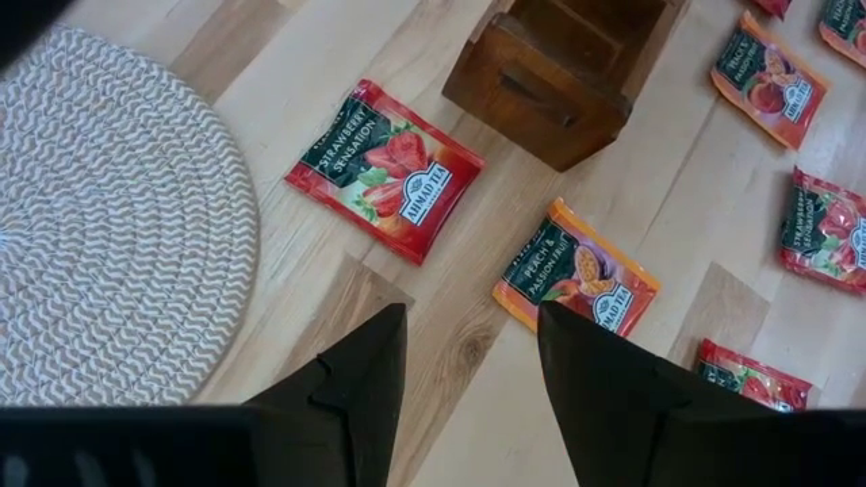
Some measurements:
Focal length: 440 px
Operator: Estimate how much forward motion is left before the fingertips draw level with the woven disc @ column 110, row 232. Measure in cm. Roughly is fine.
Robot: 7 centimetres
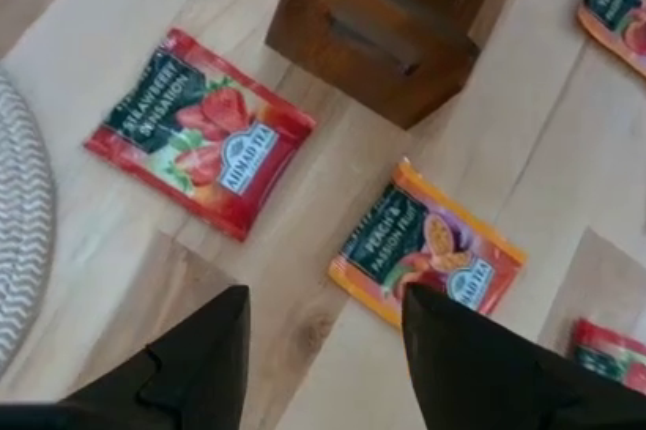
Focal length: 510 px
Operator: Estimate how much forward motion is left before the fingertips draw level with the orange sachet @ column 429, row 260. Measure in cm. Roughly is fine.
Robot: 11 centimetres
